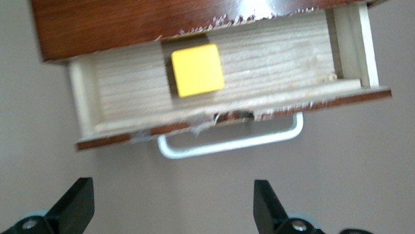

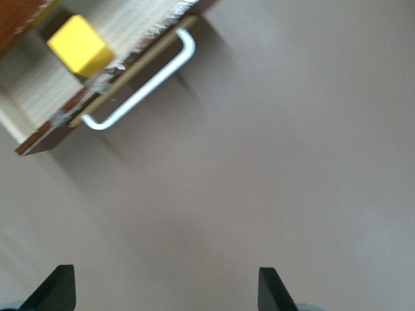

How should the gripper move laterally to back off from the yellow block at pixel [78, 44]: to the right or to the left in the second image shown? right
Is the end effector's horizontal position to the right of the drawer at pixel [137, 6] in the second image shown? yep
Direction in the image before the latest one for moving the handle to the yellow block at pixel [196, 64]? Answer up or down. up
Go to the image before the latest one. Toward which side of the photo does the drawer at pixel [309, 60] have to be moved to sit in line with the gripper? left
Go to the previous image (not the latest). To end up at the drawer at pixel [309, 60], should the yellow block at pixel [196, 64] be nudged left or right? right
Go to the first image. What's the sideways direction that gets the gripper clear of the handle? right
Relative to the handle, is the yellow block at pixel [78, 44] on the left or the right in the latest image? left
